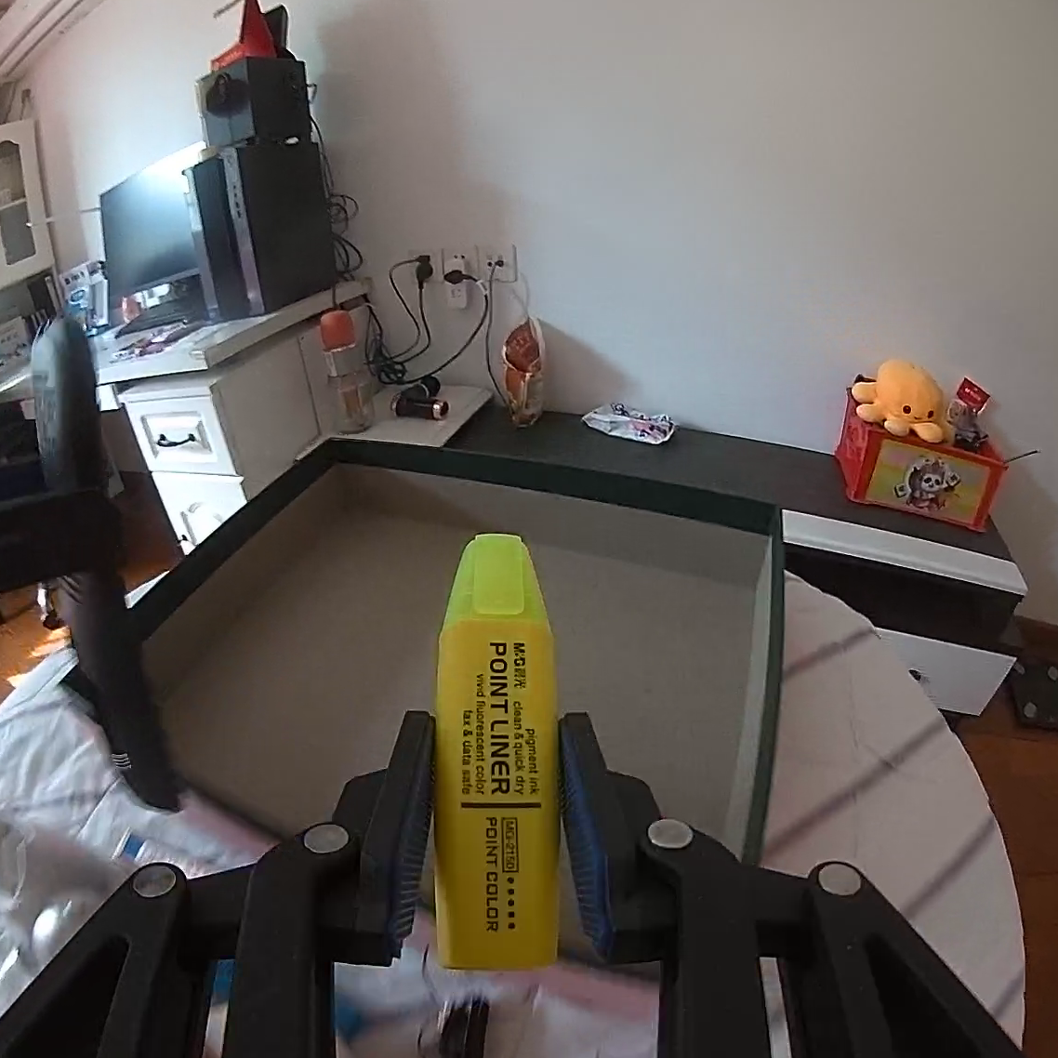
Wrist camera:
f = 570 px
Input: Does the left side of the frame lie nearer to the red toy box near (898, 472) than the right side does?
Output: No.
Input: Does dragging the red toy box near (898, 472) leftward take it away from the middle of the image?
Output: No.
